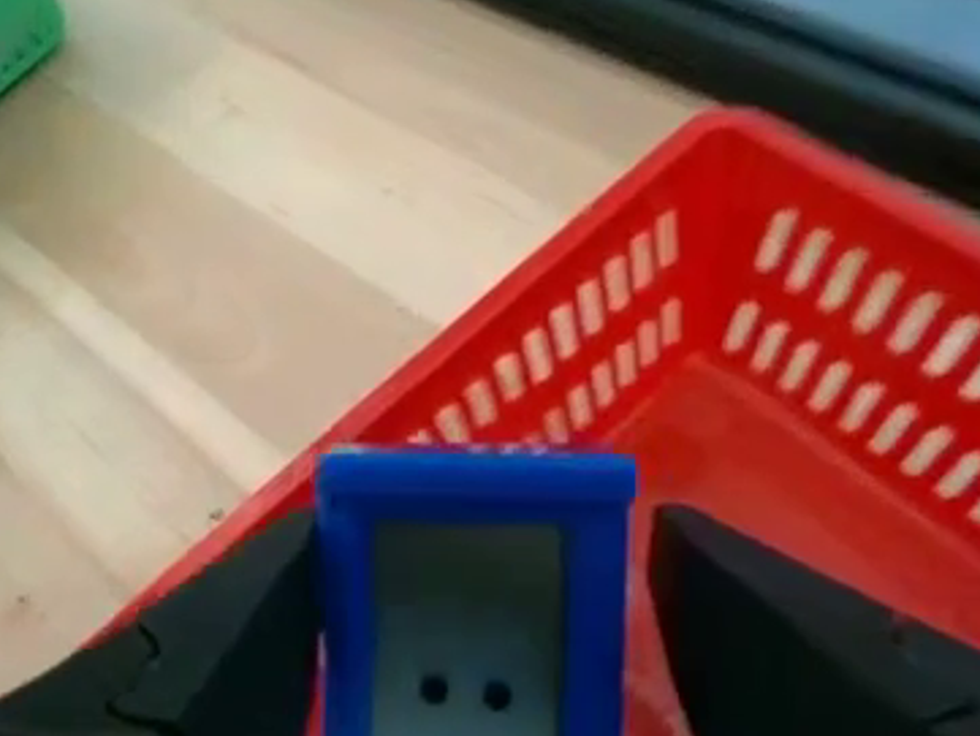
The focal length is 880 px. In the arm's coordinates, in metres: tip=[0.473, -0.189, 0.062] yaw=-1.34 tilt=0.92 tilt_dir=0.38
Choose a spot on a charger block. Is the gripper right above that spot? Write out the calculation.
Charger block: pixel (476, 539)
Where the gripper would land: (499, 543)
Offset right in the picture ~ -0.001 m
Offset up in the picture ~ -0.006 m
Picture right, in the arm's axes = (cos(yaw), sin(yaw)) = (cos(-1.34), sin(-1.34)) = (0.229, -0.973)
Picture up, in the arm's axes = (-sin(yaw), cos(yaw)) = (0.973, 0.229)
Move = offset right * picture right + offset up * picture up = -0.001 * (0.229, -0.973) + (-0.006) * (0.973, 0.229) = (-0.006, 0.000) m
New position = tip + move = (0.473, -0.189) + (-0.006, 0.000) = (0.467, -0.189) m
Length of the move = sqrt((-0.006)**2 + 0.000**2) = 0.006 m
Lined up (within 0.02 m)? 0.006 < 0.02, so yes
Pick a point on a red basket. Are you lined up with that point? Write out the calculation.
Red basket: pixel (856, 384)
Where the gripper would land: (499, 543)
Offset right in the picture ~ 0.063 m
Offset up in the picture ~ 0.045 m
Picture right, in the arm's axes = (cos(yaw), sin(yaw)) = (cos(-1.34), sin(-1.34)) = (0.229, -0.973)
Picture up, in the arm's axes = (-sin(yaw), cos(yaw)) = (0.973, 0.229)
Move = offset right * picture right + offset up * picture up = 0.063 * (0.229, -0.973) + 0.045 * (0.973, 0.229) = (0.058, -0.051) m
New position = tip + move = (0.473, -0.189) + (0.058, -0.051) = (0.531, -0.240) m
Length of the move = sqrt(0.058**2 + (-0.051)**2) = 0.077 m
Lined up (within 0.02 m)? 0.077 >= 0.02, so no
